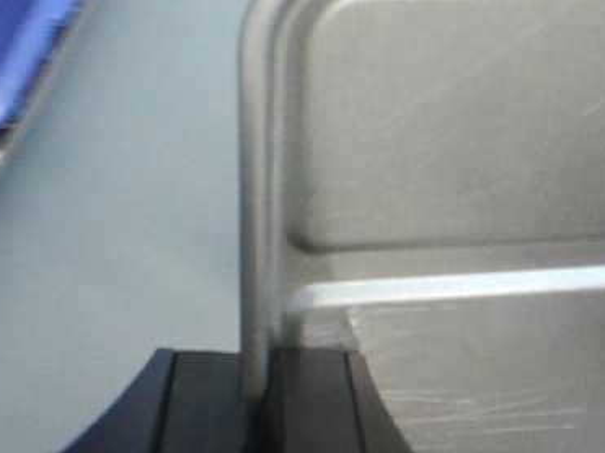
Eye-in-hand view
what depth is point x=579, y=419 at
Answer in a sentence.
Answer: Point x=579, y=419 has a depth from the camera of 16 cm.
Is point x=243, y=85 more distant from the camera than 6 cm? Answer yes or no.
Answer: Yes.
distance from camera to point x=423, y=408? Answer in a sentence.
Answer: The distance from the camera to point x=423, y=408 is 15 cm.
